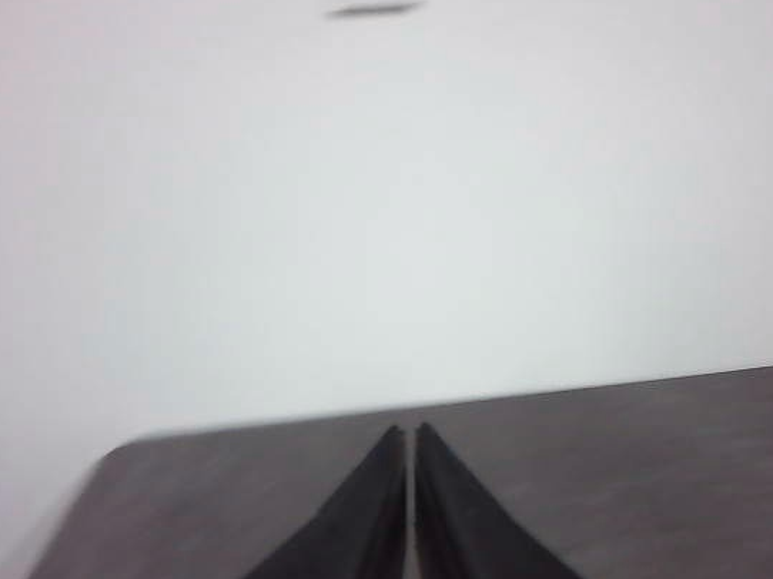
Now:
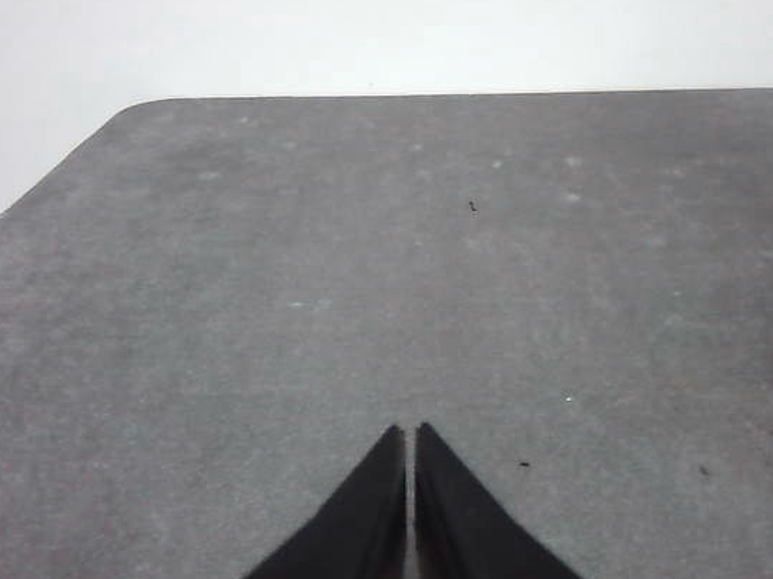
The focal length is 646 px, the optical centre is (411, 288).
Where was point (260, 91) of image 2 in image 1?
[229, 426]
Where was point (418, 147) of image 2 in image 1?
hidden
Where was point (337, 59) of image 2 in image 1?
[297, 392]
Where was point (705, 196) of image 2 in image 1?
[623, 530]
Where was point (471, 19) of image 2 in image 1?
[410, 351]
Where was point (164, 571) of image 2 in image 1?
out of view
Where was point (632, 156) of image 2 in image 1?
[559, 481]
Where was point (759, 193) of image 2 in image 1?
[668, 522]
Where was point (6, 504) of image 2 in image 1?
out of view
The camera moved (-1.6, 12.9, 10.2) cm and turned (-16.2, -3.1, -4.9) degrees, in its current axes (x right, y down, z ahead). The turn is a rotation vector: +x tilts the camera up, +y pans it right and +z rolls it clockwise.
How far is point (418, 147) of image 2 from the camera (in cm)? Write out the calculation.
Same point in image 1: hidden, so can't triangulate
Estimated depth ~ 56.9 cm
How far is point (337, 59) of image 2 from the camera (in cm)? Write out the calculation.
Same point in image 1: (297, 392)
Lens distortion: small
Without the rotation = (297, 392) rotated by (16.2, 3.1, 4.9) degrees = (333, 200)
Shift in y = 200 - 59 = 141 px
Pixels from centre = 200 - 288 = -88 px
Depth = (focal length * move down - pixels from centre * move ahead) / shift = (646 * 12.9 - (-88) * 10.2) / 141 = (8333.4 - (-897.6)) / 141 = 9231 / 141 = 65.5 cm
